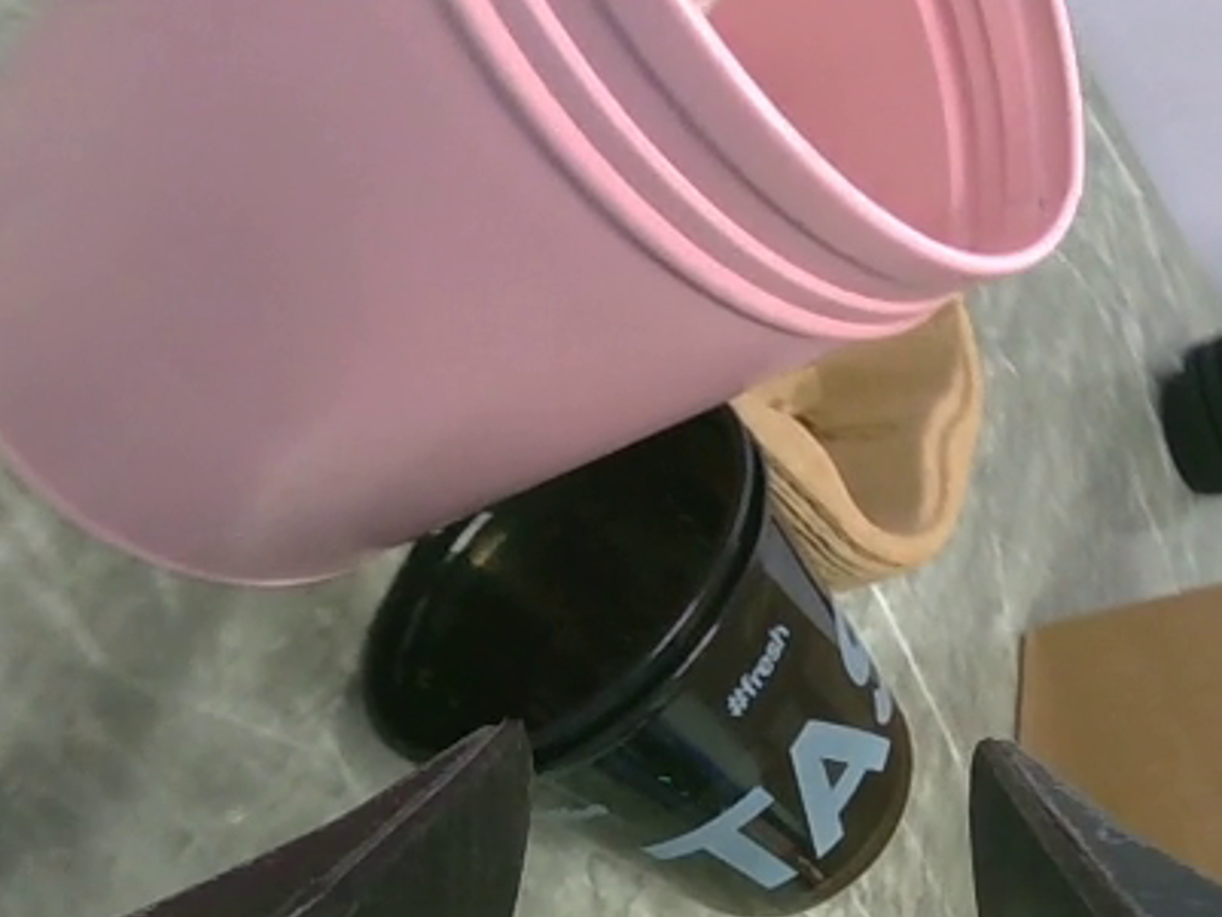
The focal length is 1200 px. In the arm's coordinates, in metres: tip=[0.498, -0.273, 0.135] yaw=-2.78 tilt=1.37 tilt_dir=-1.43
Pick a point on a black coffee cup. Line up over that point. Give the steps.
Black coffee cup: pixel (632, 607)
Where the gripper would land: (309, 871)
Gap right in the picture ≈ 0.015 m
Gap up in the picture ≈ 0.038 m
Picture right, in the arm's axes = (cos(yaw), sin(yaw)) = (cos(-2.78), sin(-2.78)) = (-0.935, -0.354)
Picture up, in the arm's axes = (-sin(yaw), cos(yaw)) = (0.354, -0.935)
Move = gap right * picture right + gap up * picture up = 0.015 * (-0.935, -0.354) + 0.038 * (0.354, -0.935) = (-0.001, -0.041) m
Goal = tip + move = (0.498, -0.273) + (-0.001, -0.041) = (0.497, -0.314) m
Distance to move = sqrt((-0.001)^2 + (-0.041)^2) = 0.041 m
Lined up before moving (within 0.02 m)? 0.041 >= 0.02, so no
